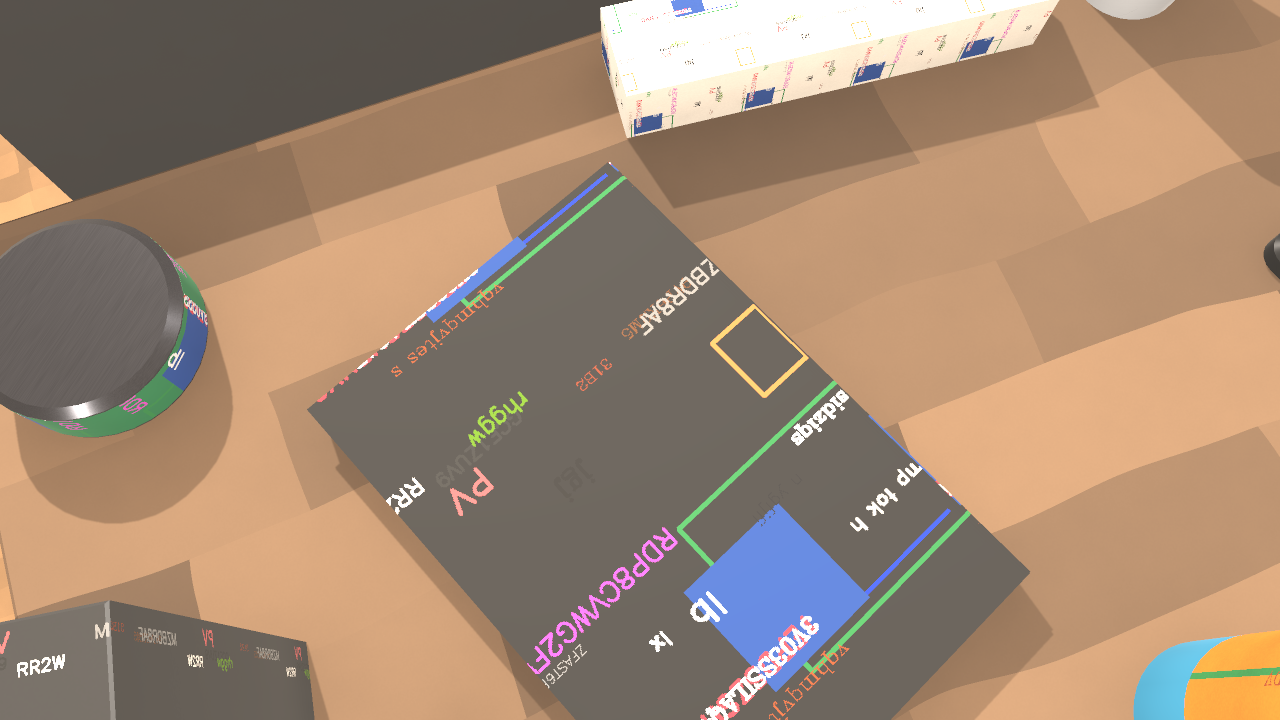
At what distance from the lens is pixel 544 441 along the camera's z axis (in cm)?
42.6

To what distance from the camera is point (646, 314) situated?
442mm

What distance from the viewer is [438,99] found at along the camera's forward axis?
0.49 metres

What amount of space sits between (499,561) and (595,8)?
1.403ft

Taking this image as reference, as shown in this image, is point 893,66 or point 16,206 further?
point 16,206

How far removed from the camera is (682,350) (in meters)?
0.44

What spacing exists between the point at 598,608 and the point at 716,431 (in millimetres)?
82

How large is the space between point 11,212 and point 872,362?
3.850ft

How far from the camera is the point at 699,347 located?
43.8cm

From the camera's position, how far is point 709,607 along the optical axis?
0.41 meters

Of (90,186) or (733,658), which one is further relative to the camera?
(90,186)

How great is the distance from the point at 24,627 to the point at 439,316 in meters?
0.21

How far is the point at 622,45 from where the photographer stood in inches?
18.16

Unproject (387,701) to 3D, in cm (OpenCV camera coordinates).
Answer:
(-9.6, 13.0, 41.3)

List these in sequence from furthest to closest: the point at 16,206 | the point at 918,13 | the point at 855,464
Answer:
the point at 16,206 > the point at 918,13 > the point at 855,464

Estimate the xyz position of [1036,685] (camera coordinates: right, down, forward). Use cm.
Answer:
(15.3, 12.5, 41.7)

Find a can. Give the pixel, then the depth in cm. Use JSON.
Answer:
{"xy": [96, 328], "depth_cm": 42.1}

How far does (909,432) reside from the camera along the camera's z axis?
44.7 centimetres
